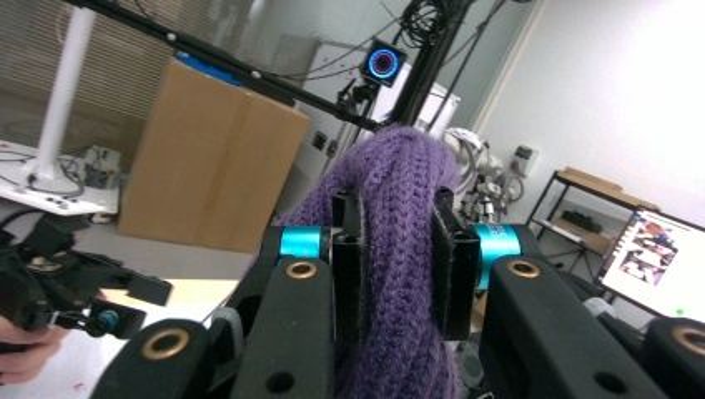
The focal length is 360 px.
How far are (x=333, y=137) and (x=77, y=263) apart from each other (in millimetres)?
2033

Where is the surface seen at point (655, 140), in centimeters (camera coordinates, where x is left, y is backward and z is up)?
(-231.1, -273.3, 44.3)

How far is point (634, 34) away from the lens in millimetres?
2967

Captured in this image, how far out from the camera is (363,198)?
0.10 m

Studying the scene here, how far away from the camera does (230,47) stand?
2.33 m

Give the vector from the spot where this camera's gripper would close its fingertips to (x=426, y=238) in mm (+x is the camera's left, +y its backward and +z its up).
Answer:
(-9, 23, -3)

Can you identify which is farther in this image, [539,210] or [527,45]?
[527,45]

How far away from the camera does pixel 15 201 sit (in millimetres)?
1560

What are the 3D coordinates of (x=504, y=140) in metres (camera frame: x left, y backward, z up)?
(-1.515, -3.600, 0.580)

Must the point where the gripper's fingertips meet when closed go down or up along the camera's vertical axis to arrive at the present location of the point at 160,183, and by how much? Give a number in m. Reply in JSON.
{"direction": "up", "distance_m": 0.079}

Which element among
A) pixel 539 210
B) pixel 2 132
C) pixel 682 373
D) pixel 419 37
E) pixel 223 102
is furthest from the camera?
pixel 539 210

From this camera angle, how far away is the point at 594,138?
119.35 inches

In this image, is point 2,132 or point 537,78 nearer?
point 2,132

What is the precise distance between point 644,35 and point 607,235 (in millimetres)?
1653

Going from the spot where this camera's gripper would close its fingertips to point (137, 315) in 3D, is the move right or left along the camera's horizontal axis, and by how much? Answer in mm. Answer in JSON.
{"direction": "left", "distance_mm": 184}

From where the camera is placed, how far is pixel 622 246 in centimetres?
145.6

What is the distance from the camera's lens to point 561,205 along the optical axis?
3.15m

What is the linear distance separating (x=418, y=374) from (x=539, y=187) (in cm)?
360.9

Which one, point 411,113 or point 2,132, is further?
point 2,132

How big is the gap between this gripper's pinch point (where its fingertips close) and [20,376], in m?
0.38

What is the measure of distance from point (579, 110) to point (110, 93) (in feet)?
11.63

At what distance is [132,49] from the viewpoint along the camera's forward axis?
6.474ft

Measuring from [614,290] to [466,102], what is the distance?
8.580ft

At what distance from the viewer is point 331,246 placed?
8.3 cm

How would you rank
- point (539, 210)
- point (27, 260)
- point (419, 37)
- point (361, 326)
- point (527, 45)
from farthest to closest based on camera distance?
1. point (527, 45)
2. point (539, 210)
3. point (419, 37)
4. point (27, 260)
5. point (361, 326)

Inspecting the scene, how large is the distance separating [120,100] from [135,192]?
26.11 inches

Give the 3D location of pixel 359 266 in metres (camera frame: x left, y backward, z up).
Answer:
(-0.002, -0.082, -0.015)
